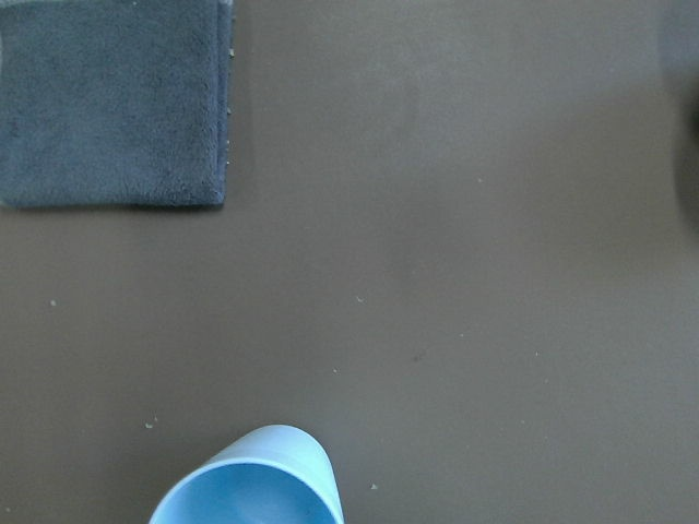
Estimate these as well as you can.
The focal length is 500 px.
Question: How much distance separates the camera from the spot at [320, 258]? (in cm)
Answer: Around 27.3 centimetres.

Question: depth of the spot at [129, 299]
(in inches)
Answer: It's 10.7 inches away.

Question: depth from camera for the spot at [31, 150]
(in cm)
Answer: The camera is 26.7 centimetres from the spot at [31, 150].

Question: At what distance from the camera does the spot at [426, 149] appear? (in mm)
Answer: 276 millimetres.

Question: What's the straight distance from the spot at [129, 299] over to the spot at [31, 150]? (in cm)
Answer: roughly 9.4 centimetres

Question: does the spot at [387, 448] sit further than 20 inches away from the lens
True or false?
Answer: False.

